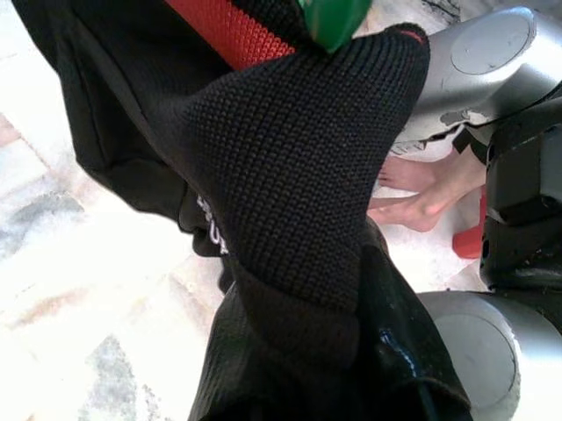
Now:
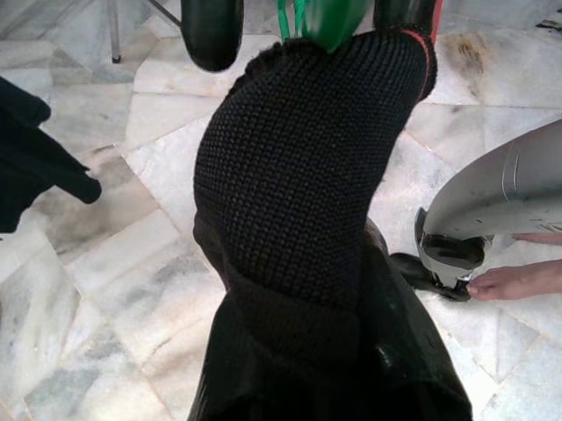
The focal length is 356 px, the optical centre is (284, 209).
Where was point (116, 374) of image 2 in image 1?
out of view
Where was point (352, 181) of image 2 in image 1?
on the gripper
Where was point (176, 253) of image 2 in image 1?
[42, 189]
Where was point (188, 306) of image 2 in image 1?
[58, 247]
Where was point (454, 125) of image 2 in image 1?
hidden
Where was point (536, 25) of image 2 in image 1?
out of view
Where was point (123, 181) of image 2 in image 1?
out of view
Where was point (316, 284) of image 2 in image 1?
on the gripper
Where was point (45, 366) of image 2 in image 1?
out of view
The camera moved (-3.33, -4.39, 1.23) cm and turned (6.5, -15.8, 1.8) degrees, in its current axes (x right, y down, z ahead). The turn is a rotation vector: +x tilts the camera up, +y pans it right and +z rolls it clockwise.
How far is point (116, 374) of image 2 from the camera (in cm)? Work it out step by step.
In image 1: out of view, so can't triangulate
Estimated depth ≈ 83.0 cm
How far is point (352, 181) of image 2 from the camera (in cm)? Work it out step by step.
In image 1: it moves with the camera, so can't triangulate
Estimated depth ≈ 5.9 cm
